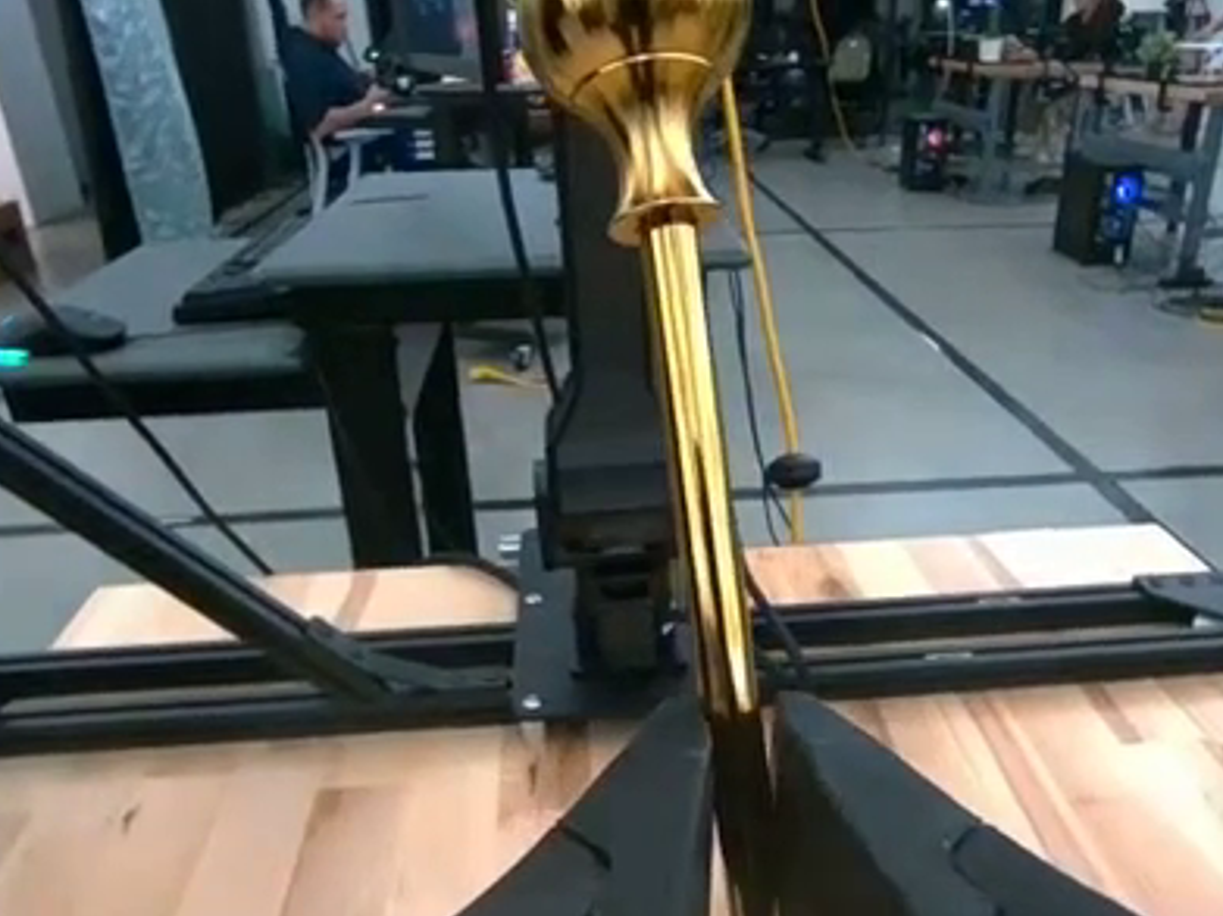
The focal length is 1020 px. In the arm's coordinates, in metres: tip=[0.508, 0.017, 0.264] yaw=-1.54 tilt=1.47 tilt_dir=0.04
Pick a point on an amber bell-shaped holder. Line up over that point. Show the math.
Amber bell-shaped holder: pixel (630, 57)
Going straight down, the gripper lands at: (744, 737)
Error right in the image ≈ -0.010 m
Error up in the image ≈ 0.027 m
Image right, in the arm's axes = (cos(yaw), sin(yaw)) = (cos(-1.54), sin(-1.54)) = (0.031, -1.000)
Image up, in the arm's axes = (-sin(yaw), cos(yaw)) = (1.000, 0.031)
Move = error right × image right + error up × image up = -0.010 × (0.031, -1.000) + 0.027 × (1.000, 0.031) = (0.027, 0.011) m
New position = tip + move = (0.508, 0.017) + (0.027, 0.011) = (0.535, 0.028) m
Length of the move = √(0.027² + 0.011²) = 0.029 m
Lined up already (within 0.02 m)? 0.029 ≥ 0.02, so no
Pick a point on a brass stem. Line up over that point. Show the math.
Brass stem: pixel (670, 251)
Going straight down, the gripper lands at: (744, 737)
Error right in the image ≈ -0.006 m
Error up in the image ≈ 0.021 m
Image right, in the arm's axes = (cos(yaw), sin(yaw)) = (cos(-1.54), sin(-1.54)) = (0.031, -1.000)
Image up, in the arm's axes = (-sin(yaw), cos(yaw)) = (1.000, 0.031)
Move = error right × image right + error up × image up = -0.006 × (0.031, -1.000) + 0.021 × (1.000, 0.031) = (0.021, 0.007) m
New position = tip + move = (0.508, 0.017) + (0.021, 0.007) = (0.529, 0.024) m
Length of the move = √(0.021² + 0.007²) = 0.022 m
Lined up already (within 0.02 m)? 0.022 ≥ 0.02, so no
